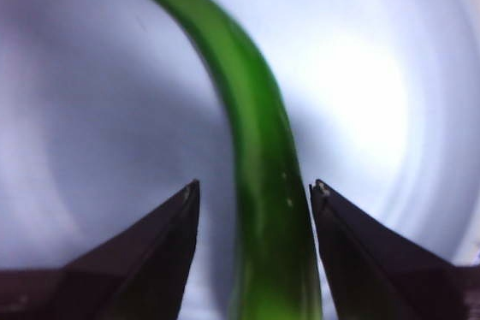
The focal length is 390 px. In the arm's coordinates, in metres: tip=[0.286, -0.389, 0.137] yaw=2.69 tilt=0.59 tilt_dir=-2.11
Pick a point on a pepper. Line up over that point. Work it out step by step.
Pepper: pixel (251, 115)
Going straight down, the gripper lands at: (255, 195)
Offset right in the picture ≈ -0.002 m
Offset up in the picture ≈ 0.034 m
Picture right, in the arm's axes = (cos(yaw), sin(yaw)) = (cos(2.69), sin(2.69)) = (-0.900, 0.436)
Picture up, in the arm's axes = (-sin(yaw), cos(yaw)) = (-0.436, -0.900)
Move = offset right · picture right + offset up · picture up = -0.002 · (-0.900, 0.436) + 0.034 · (-0.436, -0.900) = (-0.013, -0.031) m
Target = tip + move = (0.286, -0.389) + (-0.013, -0.031) = (0.273, -0.420) m
Distance to move = √((-0.013)² + (-0.031)²) = 0.034 m
Lined up before the move (within 0.02 m)? 0.034 ≥ 0.02, so no
